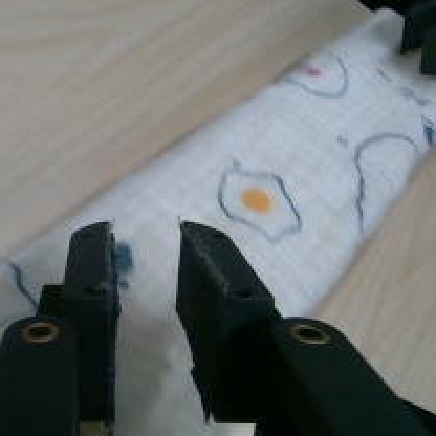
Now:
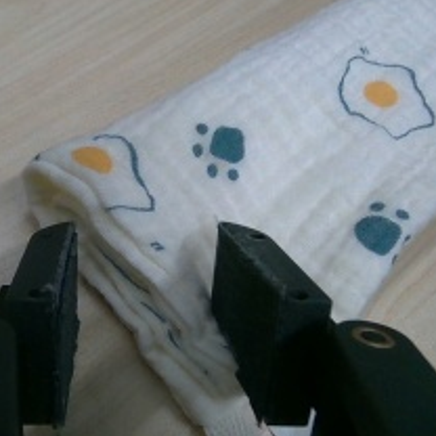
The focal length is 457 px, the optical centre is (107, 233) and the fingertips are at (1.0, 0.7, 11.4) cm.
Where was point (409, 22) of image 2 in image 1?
[274, 134]
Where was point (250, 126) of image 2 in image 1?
[136, 240]
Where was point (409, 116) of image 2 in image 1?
[282, 220]
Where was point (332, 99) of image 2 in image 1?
[213, 208]
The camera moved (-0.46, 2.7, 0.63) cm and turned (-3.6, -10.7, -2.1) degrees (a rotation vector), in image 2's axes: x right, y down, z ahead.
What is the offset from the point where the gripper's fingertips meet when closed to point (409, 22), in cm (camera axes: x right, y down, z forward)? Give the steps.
Same point in image 1: (274, 134)
Lens distortion: small
Without the rotation = (274, 134) rotated by (3.6, 10.7, 2.1) degrees = (388, 101)
Parallax in y = 101 - 22 = 79 px
Pixels from centre = 101 - 233 = -132 px
Depth = (focal length * move down - pixels from centre * move ahead) / parallax = (457 * 2.7 - (-132) * 0.63) / 79 = (1233.9 - (-83.16)) / 79 = 1317.06 / 79 = 16.7 cm
Right of the camera: about 11.2 cm
Down from the camera: about -7.8 cm
From the fingertips = (right, down, depth) - fingertips = (11.2, -7.8, 16.7) - (1.0, 0.7, 11.4) = (10.2, -8.5, 5.3) cm
Between the fingers? no
